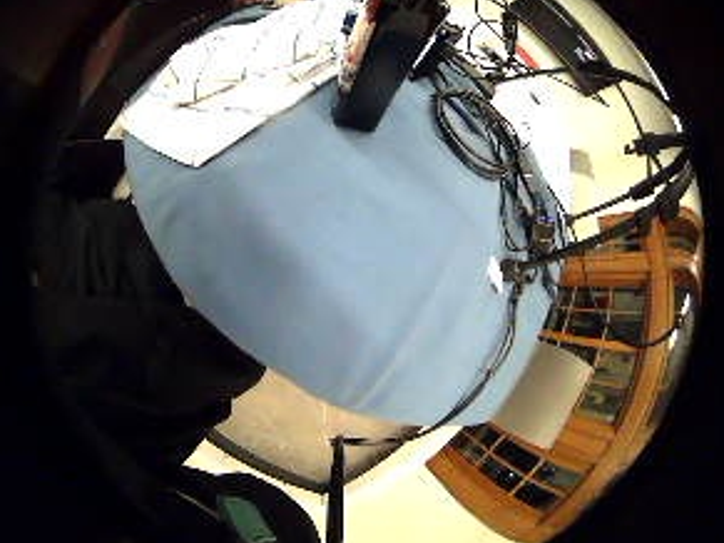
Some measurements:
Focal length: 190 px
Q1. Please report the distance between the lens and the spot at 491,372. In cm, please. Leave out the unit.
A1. 22.7

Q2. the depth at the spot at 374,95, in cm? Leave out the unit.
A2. 11.9

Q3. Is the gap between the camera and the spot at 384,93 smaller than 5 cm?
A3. no

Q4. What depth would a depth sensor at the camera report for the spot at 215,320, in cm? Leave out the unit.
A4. 13.5

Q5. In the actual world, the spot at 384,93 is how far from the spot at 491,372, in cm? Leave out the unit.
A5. 36.8

